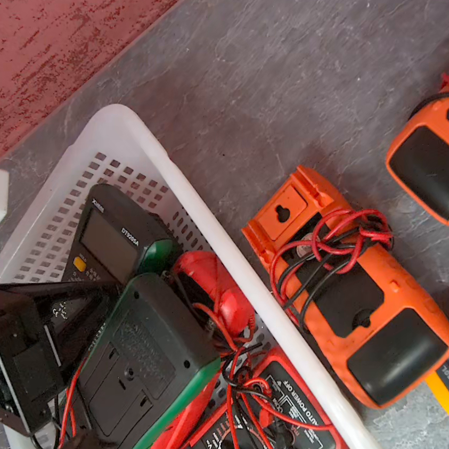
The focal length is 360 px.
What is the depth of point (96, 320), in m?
0.285
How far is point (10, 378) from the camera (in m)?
0.188
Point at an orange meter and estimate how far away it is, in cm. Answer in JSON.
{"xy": [377, 326], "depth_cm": 23.1}
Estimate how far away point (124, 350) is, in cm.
26.4
